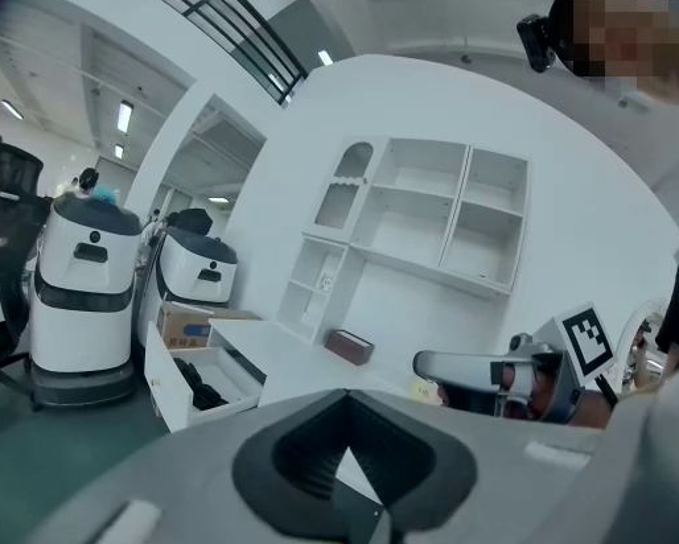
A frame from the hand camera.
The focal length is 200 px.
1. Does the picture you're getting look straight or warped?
It looks warped, with the curved lines typical of a wide-angle lens.
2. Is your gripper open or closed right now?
I can't tell for sure from this view whether my gripper is open or closed.
3. Give the depth of the spot at (198, 386) relative to the camera. Tell me briefly.
Maybe 50.0 cm.
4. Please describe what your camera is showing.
I see a bright indoor room with a white desk and shelf unit against a white wall, an open drawer with something dark inside, and two white and dark grey machines on the left.
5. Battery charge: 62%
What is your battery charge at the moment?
My battery charge is 62%.
6. How far from the spot at (198, 386) is point (275, 398)? Tell me briefly.
Around 26.3 cm, point to point.
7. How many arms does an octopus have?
An octopus has eight arms.
